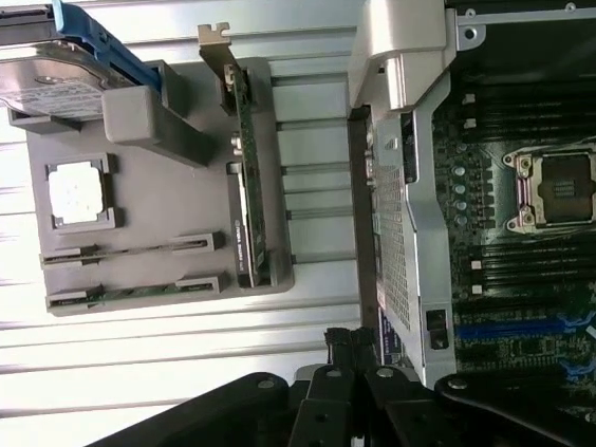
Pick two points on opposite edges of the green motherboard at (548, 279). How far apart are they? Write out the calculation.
Physical span ~ 26.7 cm
Opposite edges: (548, 84), (548, 394)
Span in pixels = 394 - 84 = 310 px
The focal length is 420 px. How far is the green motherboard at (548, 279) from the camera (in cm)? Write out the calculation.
Distance = focal length * physical span / span in pixels = 420 * 26.7 / 310 = 36.2 cm
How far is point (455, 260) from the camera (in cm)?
35.4
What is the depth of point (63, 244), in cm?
36.0
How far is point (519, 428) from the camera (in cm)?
8.6
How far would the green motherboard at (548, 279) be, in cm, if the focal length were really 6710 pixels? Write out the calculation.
Distance = focal length * physical span / span in pixels = 6710 * 26.7 / 310 = 577.9 cm
